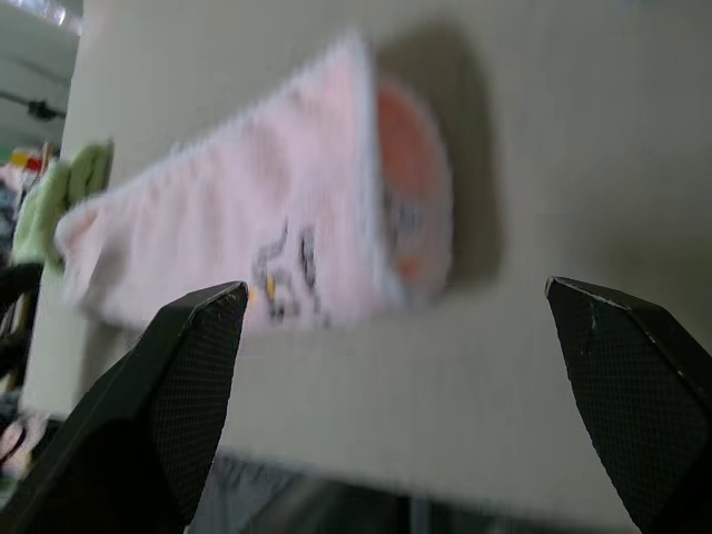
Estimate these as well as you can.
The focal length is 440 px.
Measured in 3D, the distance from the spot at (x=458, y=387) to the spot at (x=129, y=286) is 0.284 meters.
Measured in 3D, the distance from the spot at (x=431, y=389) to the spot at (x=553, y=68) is 0.112 meters.
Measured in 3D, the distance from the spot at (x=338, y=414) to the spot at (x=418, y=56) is 0.150 meters.
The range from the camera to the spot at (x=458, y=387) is 0.143 meters.
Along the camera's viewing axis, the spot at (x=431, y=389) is 0.150 meters out.
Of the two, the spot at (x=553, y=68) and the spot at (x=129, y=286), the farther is the spot at (x=129, y=286).
